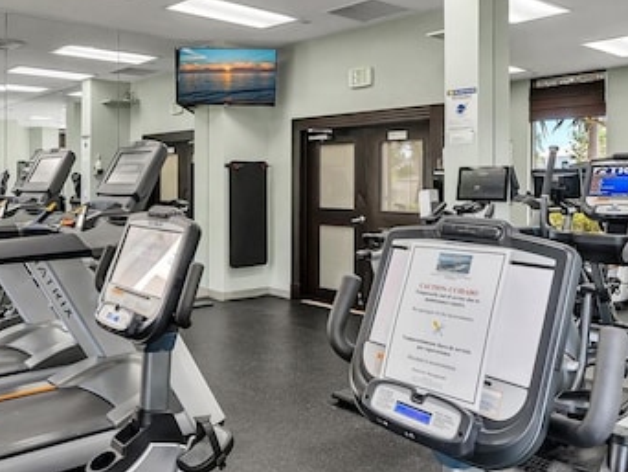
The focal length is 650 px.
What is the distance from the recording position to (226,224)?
24.8 feet

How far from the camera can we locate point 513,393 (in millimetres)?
1113

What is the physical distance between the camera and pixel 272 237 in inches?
310

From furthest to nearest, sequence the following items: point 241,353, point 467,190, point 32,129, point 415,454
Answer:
point 32,129, point 241,353, point 467,190, point 415,454

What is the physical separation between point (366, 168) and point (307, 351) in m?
2.44

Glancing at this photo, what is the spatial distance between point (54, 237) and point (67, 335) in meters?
1.38

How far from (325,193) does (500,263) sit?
6.30 metres

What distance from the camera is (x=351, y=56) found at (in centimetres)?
686

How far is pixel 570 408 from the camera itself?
2.84 metres

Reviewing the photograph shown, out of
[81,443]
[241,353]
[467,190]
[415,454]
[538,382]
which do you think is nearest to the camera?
[538,382]

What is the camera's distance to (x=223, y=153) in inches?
301

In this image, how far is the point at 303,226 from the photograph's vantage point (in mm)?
7580

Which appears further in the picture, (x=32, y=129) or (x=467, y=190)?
(x=32, y=129)

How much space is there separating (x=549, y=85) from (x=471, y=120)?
716 mm

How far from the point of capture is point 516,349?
1.14 metres

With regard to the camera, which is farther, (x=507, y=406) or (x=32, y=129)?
(x=32, y=129)

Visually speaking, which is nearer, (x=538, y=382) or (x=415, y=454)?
(x=538, y=382)

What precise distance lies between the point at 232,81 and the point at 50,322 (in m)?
4.30

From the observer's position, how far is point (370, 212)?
6998 millimetres

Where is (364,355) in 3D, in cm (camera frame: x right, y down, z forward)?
(10, 24, 133)

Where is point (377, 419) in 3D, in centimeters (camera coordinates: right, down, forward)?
(11, 34, 121)

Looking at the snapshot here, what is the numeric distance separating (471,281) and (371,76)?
18.7 feet

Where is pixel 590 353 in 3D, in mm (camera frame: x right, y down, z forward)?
(1716, 732, 4221)
